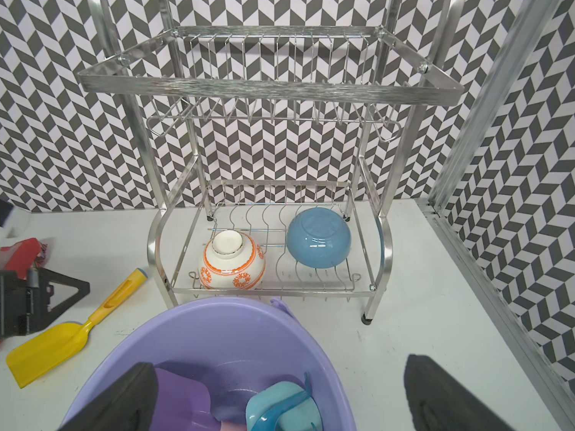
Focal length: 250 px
right or left: where does the purple scoop at (179, 396) have to go to get to the spade at (51, 352)?
Answer: left
Is the bucket at (219, 309) on the right-hand or left-hand side of the spade at (51, 352) in this picture?
Answer: right
Would carrying the spade at (51, 352) to the bucket at (219, 309) move it farther from the camera or closer to the camera?
Answer: closer
For reaching the bucket at (219, 309), does the purple scoop at (179, 396) go up or down in the picture?
Answer: up
If the purple scoop at (179, 396) stays put, does the spade at (51, 352) need a nudge closer to the camera or farther from the camera to meet it?
Answer: closer
